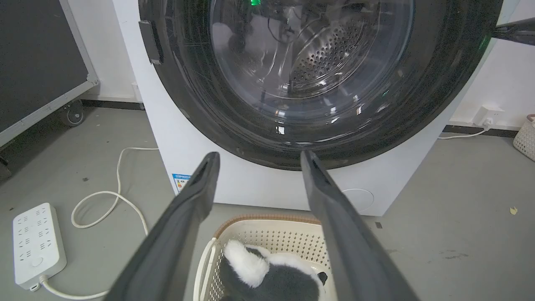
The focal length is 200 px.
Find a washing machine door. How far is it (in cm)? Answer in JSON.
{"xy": [234, 125], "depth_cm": 38.2}
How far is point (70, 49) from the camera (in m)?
0.820
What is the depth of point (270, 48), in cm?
35.9
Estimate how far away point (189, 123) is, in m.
0.423
